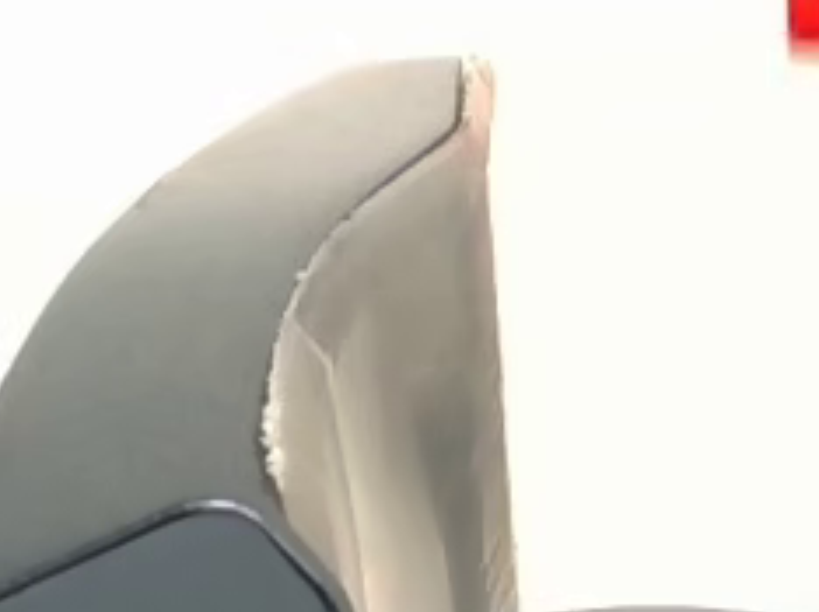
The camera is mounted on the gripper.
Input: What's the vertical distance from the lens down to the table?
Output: It's 22.3 cm up.
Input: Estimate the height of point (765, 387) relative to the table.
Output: Its height is 0.0 cm.
